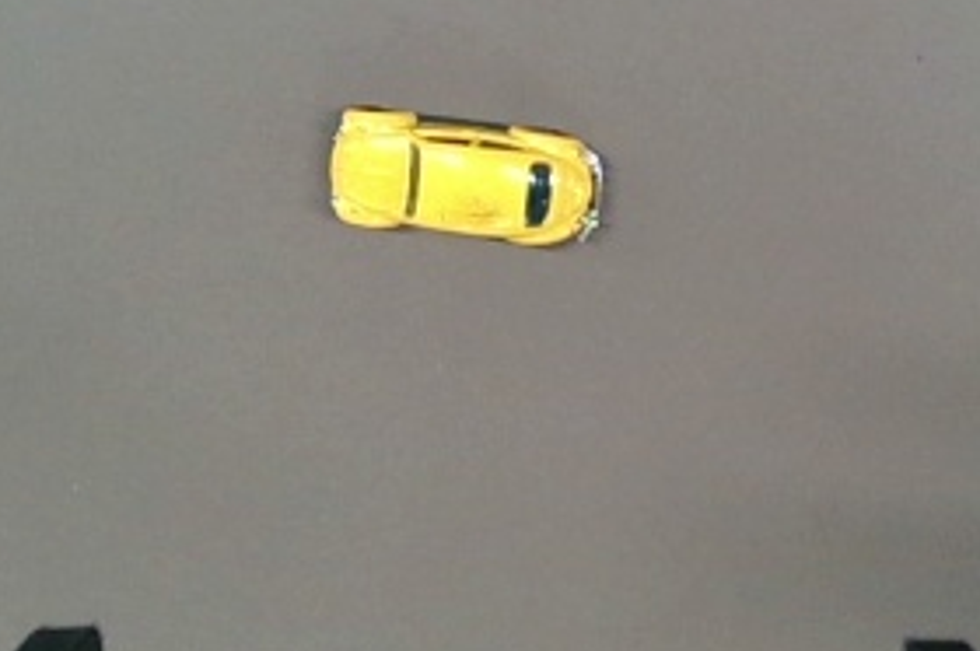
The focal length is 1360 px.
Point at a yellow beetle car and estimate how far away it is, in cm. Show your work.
Position in the image: (404, 169)
Edge pixels: (330, 163), (601, 193)
Apparent span = sqrt((601 - 330)**2 + (193 - 163)**2) = 273 px
Physical span ~ 10.9 cm
Distance from the camera = focal length * physical span / apparent span = 1360 * 10.9 / 273 = 54.3 cm
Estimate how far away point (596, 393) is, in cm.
57.7
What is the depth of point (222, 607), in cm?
59.8
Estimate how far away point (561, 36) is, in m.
0.56
